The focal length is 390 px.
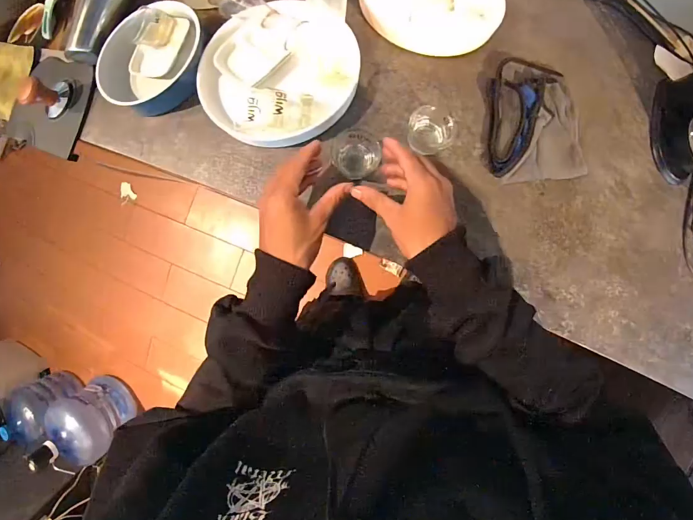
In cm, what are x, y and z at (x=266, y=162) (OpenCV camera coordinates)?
(-9.4, -11.6, 43.9)

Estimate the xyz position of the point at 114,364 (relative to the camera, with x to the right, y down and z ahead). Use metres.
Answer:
(-0.936, 0.398, 1.296)

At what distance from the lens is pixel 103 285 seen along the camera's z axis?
48.04 inches

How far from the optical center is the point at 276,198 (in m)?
0.346

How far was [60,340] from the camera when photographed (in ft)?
4.155

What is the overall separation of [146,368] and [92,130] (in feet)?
3.683

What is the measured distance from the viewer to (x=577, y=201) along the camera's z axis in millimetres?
437

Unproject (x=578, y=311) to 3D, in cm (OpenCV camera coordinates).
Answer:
(31.0, 6.4, 44.4)

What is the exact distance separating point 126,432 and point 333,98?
1.308ft

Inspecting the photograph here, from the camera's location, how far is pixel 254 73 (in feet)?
1.335

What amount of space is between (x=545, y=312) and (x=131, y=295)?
1.312m

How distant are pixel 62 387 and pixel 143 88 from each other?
1.351m

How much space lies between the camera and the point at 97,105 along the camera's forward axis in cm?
43.1

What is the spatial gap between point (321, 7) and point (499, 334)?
0.390m

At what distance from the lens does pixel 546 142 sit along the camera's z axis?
418 mm

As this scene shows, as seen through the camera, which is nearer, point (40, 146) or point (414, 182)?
point (414, 182)

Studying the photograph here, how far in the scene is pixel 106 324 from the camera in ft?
4.066

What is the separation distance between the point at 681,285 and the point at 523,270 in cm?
30.8

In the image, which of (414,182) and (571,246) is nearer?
(414,182)

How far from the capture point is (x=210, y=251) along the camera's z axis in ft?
4.399
